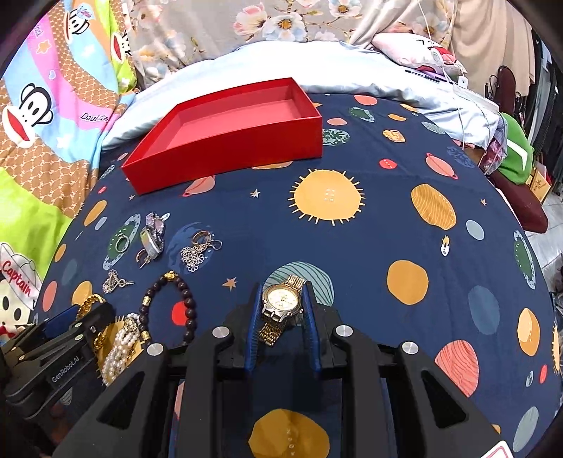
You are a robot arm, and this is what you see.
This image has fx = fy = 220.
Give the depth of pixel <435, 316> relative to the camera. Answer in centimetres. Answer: 11.7cm
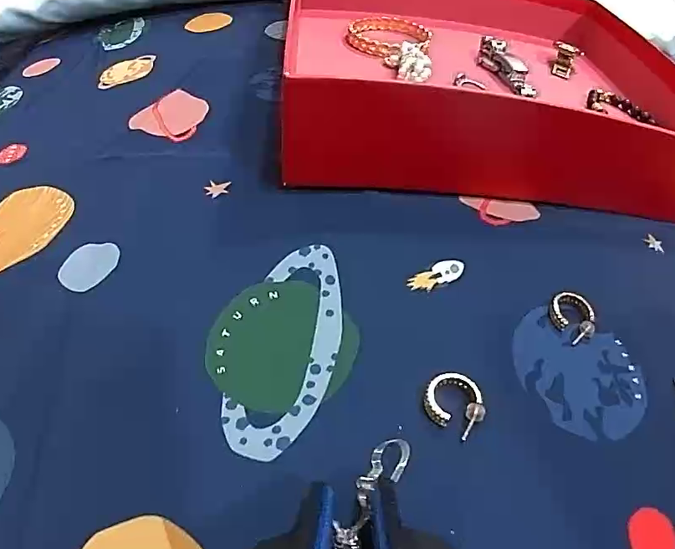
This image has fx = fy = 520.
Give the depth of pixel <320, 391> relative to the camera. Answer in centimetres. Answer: 14.5cm
